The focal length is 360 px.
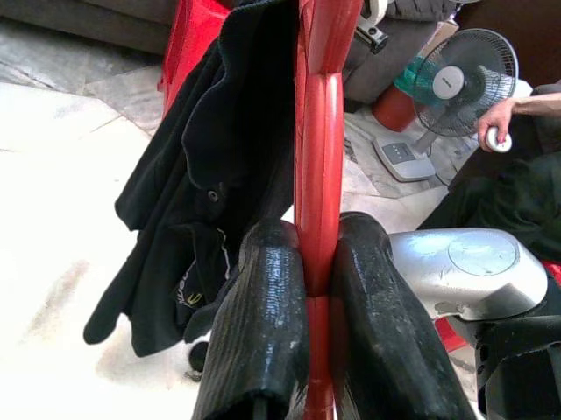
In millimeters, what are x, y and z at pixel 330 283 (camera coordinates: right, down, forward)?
(11, 16, 79)

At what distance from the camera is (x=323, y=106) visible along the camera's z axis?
0.08 m

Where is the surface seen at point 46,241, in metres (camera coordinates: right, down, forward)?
(-0.531, 0.070, 0.791)

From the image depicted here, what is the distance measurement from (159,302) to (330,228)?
1.299 ft

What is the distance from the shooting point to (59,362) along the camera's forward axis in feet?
2.21

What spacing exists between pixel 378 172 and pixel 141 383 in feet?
3.62

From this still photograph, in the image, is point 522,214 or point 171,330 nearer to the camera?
point 171,330

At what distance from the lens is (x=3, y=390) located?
2.049 feet

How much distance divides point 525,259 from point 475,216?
57.0cm

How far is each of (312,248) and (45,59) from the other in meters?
1.31

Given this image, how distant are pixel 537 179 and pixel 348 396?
0.84m

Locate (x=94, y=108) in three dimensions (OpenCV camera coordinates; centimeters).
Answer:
(-55.9, -30.3, 104.1)

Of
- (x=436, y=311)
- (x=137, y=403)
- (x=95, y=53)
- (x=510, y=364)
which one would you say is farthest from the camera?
(x=95, y=53)

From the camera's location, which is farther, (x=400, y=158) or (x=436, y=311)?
(x=400, y=158)

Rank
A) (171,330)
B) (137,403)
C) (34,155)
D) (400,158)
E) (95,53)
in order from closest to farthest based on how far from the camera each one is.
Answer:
(171,330) < (137,403) < (34,155) < (95,53) < (400,158)

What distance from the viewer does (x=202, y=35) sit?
849 millimetres

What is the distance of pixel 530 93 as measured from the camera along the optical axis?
99.3cm

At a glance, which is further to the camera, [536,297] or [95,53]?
[95,53]

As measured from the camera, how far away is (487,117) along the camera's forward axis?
2.845 feet

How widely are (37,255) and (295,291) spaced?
890 mm

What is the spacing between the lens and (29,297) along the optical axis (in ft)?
2.35

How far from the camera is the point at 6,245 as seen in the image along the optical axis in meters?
0.76

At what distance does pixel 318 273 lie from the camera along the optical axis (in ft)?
0.26
